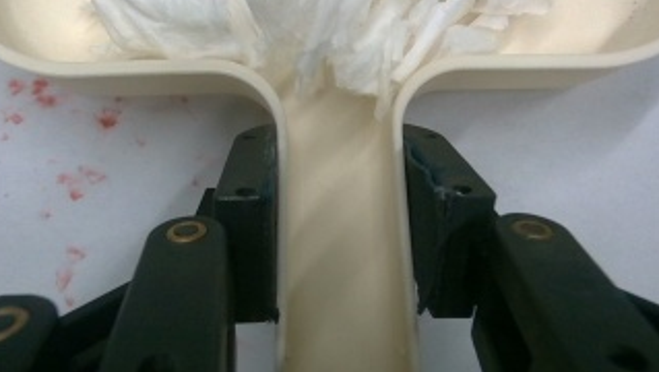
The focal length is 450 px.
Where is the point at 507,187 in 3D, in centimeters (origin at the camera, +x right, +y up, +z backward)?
(4.6, 0.0, -11.8)

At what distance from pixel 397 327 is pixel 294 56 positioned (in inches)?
2.30

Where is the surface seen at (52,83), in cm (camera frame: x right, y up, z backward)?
(-7.5, 2.8, -11.9)

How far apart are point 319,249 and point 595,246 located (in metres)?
0.074

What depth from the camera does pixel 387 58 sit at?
9.1 cm

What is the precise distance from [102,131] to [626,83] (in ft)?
0.458

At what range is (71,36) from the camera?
10.4 cm

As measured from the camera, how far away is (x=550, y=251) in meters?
0.061

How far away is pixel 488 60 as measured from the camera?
0.086 m

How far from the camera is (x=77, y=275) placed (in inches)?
4.48

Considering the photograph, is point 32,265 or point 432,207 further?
point 32,265

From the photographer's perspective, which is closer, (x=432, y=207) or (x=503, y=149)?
(x=432, y=207)

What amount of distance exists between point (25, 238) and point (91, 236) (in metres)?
0.018

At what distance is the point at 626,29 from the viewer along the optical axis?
10.4cm

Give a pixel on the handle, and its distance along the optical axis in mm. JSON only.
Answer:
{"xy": [343, 286], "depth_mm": 92}

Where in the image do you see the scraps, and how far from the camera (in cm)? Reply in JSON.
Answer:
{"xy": [339, 7], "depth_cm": 8.9}

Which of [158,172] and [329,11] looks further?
[158,172]

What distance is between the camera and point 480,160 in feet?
0.388

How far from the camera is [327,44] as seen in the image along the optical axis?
9.1 cm
